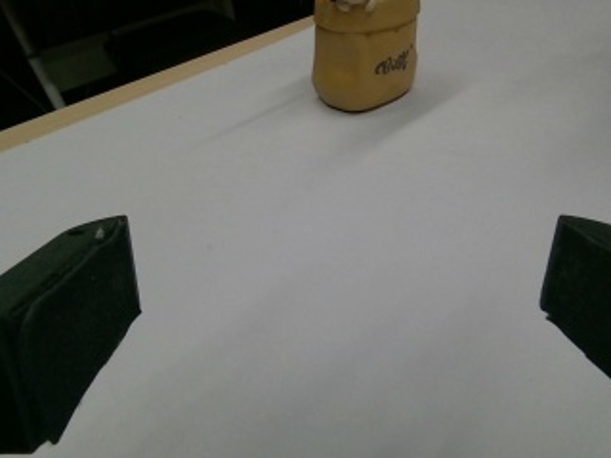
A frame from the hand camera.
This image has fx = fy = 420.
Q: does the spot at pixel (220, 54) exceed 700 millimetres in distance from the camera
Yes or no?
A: no
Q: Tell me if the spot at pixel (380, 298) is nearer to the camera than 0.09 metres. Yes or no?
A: no
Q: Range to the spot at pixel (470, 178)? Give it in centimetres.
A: It's 25.3 centimetres away.
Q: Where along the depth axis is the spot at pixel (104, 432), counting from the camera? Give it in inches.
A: I'd estimate 6.3 inches.
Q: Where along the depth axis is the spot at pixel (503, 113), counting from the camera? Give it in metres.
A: About 0.304 metres from the camera.
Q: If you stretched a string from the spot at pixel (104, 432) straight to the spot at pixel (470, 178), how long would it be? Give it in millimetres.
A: Around 230 millimetres.
